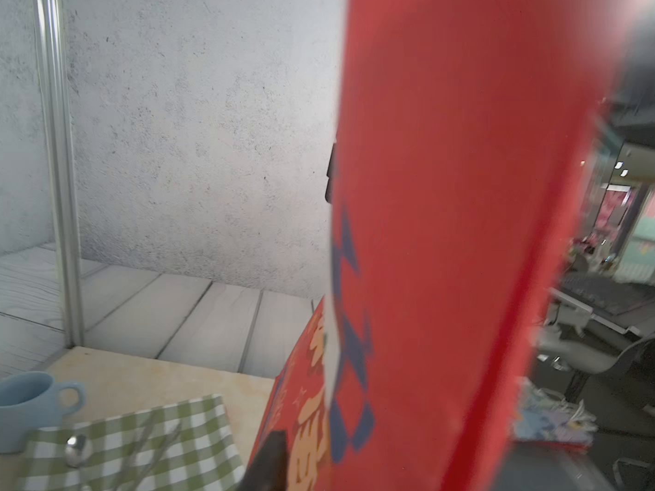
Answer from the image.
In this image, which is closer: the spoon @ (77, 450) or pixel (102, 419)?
The spoon @ (77, 450).
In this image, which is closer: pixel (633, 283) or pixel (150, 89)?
Pixel (150, 89).
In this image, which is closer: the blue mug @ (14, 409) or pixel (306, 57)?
The blue mug @ (14, 409).
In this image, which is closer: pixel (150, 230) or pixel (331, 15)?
Pixel (331, 15).
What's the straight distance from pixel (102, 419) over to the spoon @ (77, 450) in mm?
87 millimeters.
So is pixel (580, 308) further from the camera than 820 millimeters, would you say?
No.
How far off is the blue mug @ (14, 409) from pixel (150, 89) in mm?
586 millimeters.
